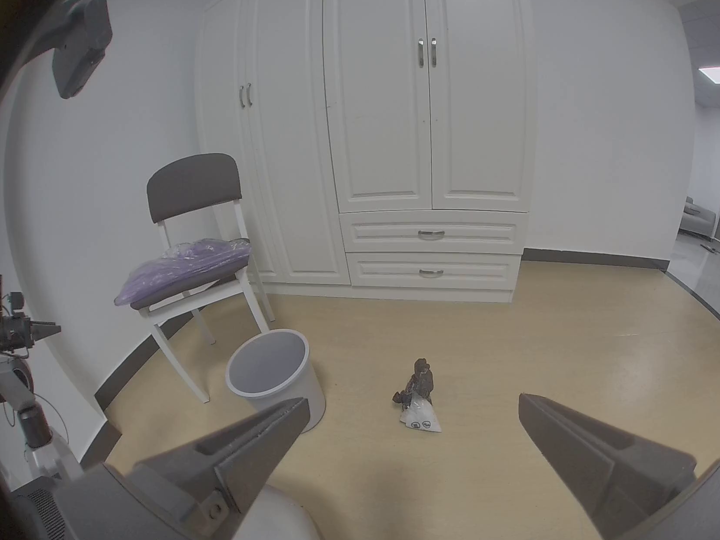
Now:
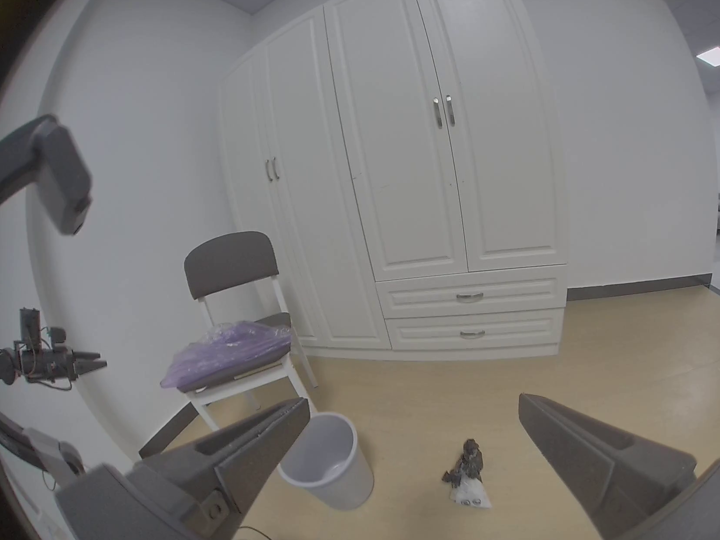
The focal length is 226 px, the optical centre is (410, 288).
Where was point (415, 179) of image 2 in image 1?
[390, 113]
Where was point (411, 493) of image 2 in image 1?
[362, 417]
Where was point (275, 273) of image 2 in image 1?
[238, 197]
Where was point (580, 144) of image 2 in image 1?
[558, 113]
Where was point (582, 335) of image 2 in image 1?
[536, 289]
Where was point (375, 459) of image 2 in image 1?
[328, 385]
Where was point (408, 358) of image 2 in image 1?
[366, 295]
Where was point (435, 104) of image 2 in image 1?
[420, 45]
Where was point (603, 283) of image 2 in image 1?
[562, 248]
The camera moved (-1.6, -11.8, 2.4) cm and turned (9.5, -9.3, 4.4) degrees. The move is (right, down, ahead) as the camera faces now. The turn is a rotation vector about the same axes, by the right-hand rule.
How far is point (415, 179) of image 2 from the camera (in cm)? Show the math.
Same point in image 1: (390, 113)
Lens distortion: too large to triangulate
Depth by eye: about 78.2 cm
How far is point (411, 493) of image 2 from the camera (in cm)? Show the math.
Same point in image 1: (362, 417)
Lens distortion: too large to triangulate
Depth by eye: about 51.8 cm
